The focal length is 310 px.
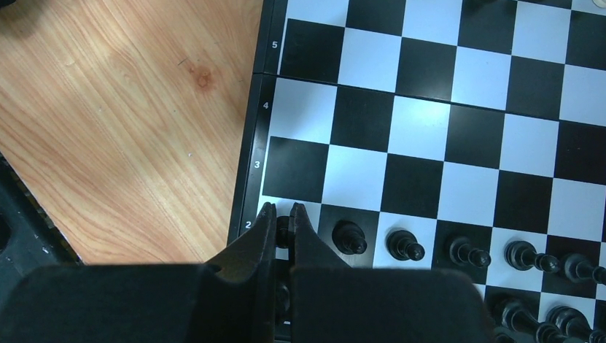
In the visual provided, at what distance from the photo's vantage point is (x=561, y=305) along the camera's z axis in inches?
6.71

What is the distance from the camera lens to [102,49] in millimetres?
176

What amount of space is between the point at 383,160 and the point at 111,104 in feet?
0.507

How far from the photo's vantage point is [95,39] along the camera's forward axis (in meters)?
0.176

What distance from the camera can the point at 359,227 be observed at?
0.541ft

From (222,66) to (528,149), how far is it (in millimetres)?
177

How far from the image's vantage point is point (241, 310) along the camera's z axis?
1.94 inches

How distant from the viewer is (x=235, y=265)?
0.252 ft

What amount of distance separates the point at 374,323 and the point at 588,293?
0.212m

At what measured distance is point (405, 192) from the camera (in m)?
0.167

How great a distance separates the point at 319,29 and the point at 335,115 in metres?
0.047

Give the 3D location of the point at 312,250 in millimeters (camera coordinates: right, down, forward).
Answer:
(3, 22, 88)

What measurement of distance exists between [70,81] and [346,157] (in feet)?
0.529

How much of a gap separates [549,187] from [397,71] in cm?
10.6

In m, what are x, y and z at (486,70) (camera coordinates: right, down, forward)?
(0.101, -0.056, 0.172)

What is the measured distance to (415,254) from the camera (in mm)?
144

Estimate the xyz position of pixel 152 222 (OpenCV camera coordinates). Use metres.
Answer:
(-0.084, 0.028, 0.174)

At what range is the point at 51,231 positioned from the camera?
172mm
